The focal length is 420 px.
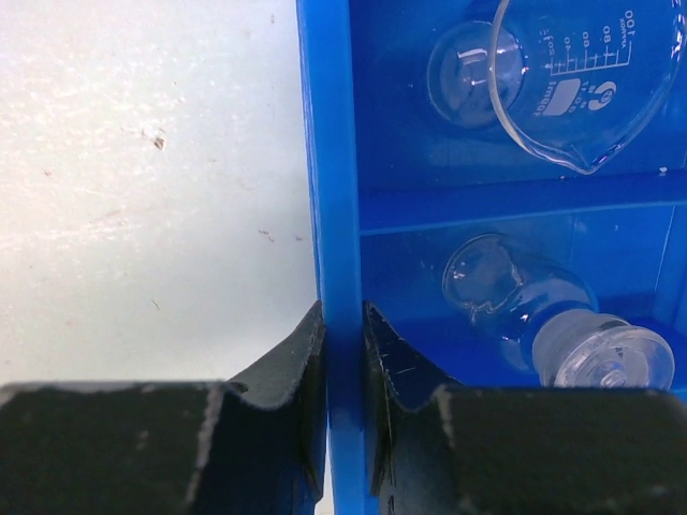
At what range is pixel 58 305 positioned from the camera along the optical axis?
0.620ft

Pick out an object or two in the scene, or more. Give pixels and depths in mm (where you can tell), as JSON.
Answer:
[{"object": "stoppered glass vial", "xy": [537, 311]}, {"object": "wall", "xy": [334, 161], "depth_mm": 110}, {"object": "clear beaker", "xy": [569, 87]}]

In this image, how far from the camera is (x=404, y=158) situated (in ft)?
0.61

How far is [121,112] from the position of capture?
167mm

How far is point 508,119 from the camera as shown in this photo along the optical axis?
17.2cm

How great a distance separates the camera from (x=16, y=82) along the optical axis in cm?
15.9

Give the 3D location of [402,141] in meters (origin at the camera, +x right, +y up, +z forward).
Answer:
(0.023, 0.052, 0.184)

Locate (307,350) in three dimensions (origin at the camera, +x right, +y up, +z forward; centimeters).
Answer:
(-0.9, -2.0, 9.5)

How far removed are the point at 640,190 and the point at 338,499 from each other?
0.17 meters

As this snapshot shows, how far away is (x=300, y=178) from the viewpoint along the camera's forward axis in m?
0.19

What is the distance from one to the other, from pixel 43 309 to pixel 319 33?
0.18 m

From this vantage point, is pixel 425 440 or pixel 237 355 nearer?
pixel 425 440

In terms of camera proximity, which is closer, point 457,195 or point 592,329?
point 592,329

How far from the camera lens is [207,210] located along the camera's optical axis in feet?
0.61

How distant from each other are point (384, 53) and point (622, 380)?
0.494 ft

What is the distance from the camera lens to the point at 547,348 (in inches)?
5.90

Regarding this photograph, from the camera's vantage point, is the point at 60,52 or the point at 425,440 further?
the point at 60,52

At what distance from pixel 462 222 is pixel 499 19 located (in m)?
0.08
